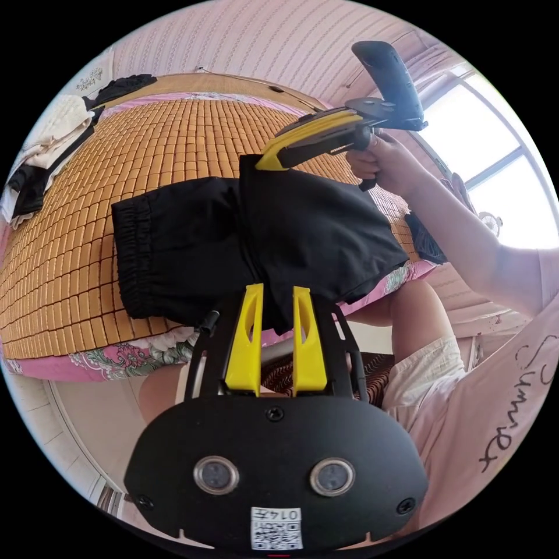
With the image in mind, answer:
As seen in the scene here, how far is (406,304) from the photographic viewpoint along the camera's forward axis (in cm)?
41.2

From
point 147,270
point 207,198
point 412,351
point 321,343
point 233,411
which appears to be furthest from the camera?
point 412,351

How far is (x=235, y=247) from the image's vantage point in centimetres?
19.1

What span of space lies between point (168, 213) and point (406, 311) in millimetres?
580

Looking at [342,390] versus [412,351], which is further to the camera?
[412,351]

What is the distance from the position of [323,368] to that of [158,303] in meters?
0.162

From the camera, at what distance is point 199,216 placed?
178mm

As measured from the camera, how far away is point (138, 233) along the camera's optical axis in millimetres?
135

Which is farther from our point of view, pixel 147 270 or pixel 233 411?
pixel 147 270

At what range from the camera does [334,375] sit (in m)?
0.063

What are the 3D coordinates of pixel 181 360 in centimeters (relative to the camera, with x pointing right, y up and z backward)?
(-14.0, -10.5, -18.9)

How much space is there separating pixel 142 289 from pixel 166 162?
0.289 metres

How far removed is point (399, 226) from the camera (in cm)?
54.1

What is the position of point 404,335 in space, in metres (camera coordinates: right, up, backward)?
(0.329, -0.136, -0.357)

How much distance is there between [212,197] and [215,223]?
4.2cm

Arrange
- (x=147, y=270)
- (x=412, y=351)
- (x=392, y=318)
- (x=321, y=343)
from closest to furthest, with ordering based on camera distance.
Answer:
(x=321, y=343), (x=147, y=270), (x=412, y=351), (x=392, y=318)

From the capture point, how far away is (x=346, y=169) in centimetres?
50.2

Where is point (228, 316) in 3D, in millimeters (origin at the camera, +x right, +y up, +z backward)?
(-31, -18, -90)

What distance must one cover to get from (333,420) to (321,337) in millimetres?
43

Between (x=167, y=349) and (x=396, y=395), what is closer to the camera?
(x=167, y=349)

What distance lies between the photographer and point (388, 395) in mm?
264

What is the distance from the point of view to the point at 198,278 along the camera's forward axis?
16.1cm

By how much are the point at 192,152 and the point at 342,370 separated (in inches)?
17.59
